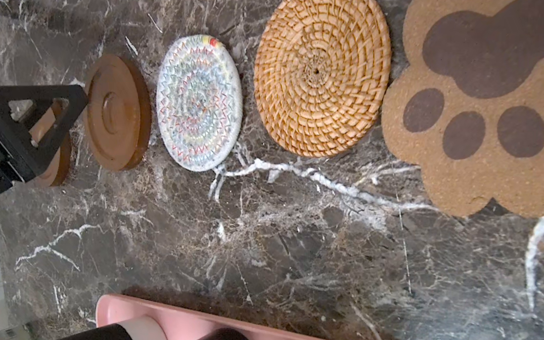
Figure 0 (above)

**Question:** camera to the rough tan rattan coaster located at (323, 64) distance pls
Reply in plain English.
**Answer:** The depth is 22.5 cm.

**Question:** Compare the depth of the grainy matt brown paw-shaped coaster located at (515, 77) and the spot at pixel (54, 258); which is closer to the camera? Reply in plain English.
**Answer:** Should be the grainy matt brown paw-shaped coaster located at (515, 77).

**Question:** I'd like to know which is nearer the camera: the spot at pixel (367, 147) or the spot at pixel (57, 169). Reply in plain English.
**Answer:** The nearer one is the spot at pixel (367, 147).

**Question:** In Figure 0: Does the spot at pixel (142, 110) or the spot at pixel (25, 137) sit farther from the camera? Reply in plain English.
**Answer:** The spot at pixel (142, 110).

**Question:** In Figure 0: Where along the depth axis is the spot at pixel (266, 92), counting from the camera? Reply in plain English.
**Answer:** Its depth is about 25.7 cm.

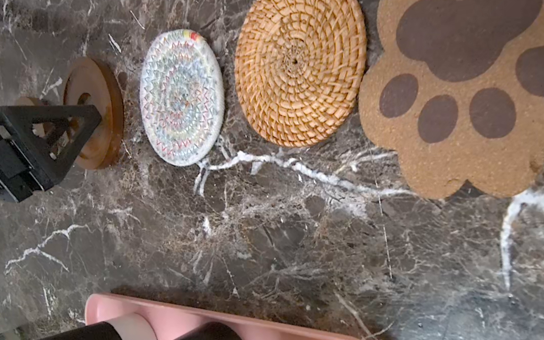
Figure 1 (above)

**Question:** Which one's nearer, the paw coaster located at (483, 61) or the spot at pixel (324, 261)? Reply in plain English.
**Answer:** The paw coaster located at (483, 61) is nearer.

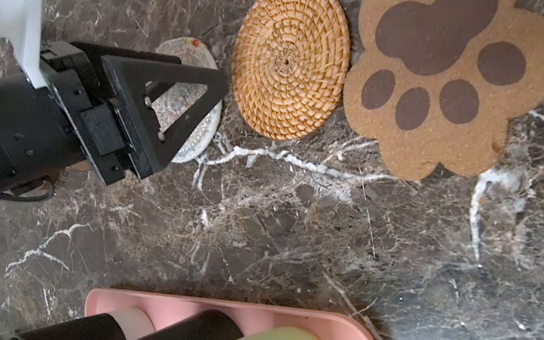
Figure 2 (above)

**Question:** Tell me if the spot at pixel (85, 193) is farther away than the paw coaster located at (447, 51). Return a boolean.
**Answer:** true

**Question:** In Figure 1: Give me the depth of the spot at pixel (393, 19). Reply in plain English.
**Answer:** The spot at pixel (393, 19) sits about 18.9 cm away.

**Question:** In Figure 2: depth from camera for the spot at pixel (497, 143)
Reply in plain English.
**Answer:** 17.0 cm from the camera.

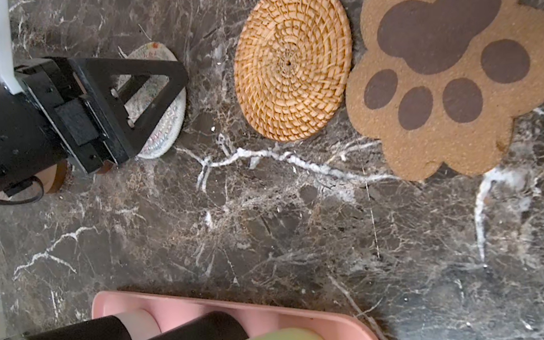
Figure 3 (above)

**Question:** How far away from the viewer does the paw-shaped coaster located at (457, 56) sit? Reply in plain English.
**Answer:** Roughly 18.3 cm.

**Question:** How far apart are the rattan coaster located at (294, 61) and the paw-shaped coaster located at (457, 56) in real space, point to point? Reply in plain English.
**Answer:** Best guess: 11.3 cm.

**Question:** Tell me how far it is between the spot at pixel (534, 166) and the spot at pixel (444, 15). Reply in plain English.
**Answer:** Just about 9.3 cm.

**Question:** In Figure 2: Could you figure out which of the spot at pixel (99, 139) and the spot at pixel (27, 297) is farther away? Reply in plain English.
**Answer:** The spot at pixel (27, 297).

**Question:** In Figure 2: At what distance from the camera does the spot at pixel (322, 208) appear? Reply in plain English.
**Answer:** Maybe 24.4 cm.

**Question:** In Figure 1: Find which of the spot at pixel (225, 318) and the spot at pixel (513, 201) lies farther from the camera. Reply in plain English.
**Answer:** The spot at pixel (225, 318) is more distant.

